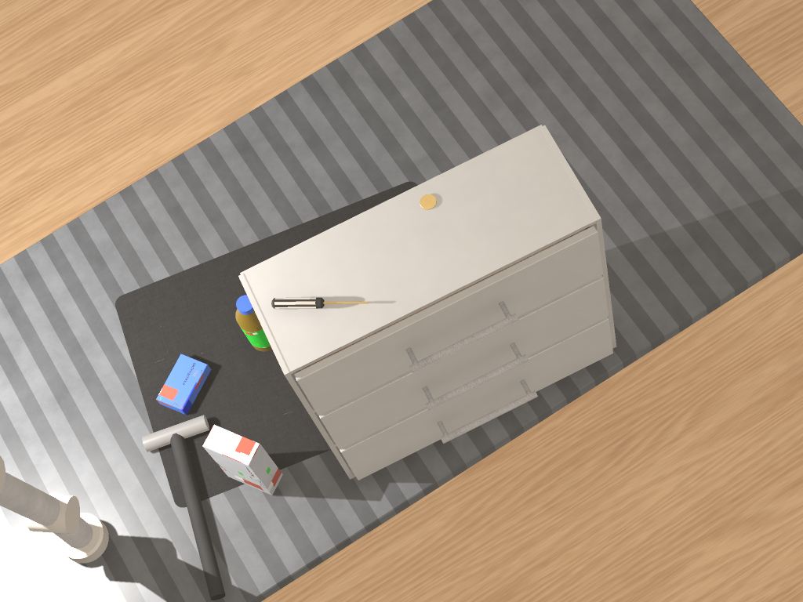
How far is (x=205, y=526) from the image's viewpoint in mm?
2628

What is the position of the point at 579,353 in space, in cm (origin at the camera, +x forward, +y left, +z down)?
(258.3, -28.4, 8.5)

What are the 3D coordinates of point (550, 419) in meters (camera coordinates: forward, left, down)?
(3.355, -0.310, 0.246)

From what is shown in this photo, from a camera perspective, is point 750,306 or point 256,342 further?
point 750,306

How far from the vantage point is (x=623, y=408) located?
3338 millimetres

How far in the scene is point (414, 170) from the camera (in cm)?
285.8

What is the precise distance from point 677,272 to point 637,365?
702 millimetres

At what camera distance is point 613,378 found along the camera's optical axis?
3369 mm

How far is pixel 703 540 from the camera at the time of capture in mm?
3199

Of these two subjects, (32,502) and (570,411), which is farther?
(570,411)

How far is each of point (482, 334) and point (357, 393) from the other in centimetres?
20.9

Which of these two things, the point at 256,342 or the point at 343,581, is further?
the point at 343,581

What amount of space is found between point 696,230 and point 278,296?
812mm

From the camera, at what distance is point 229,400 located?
8.971ft

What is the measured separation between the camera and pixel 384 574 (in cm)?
327.8

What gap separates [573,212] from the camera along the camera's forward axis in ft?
7.39

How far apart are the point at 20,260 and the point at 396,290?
3.137 ft
